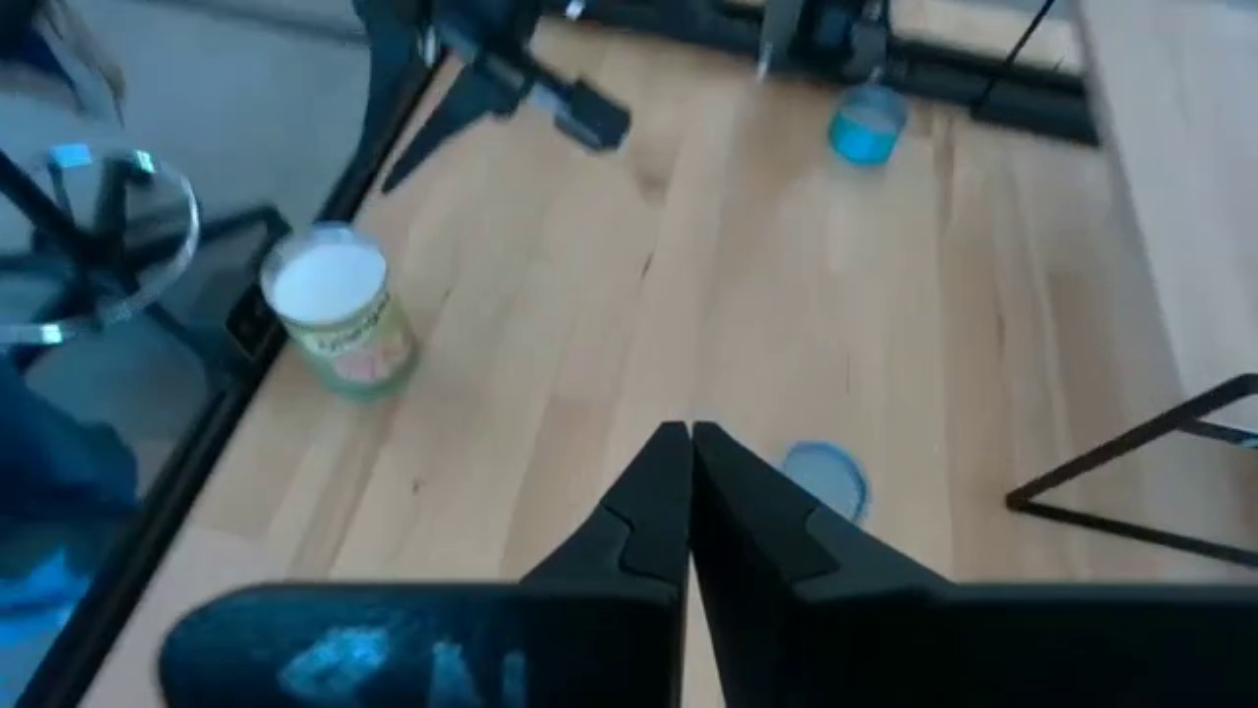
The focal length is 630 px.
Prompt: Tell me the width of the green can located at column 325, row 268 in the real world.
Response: 57 mm

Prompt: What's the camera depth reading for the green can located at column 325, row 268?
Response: 364 mm

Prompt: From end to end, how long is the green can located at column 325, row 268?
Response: 113 mm

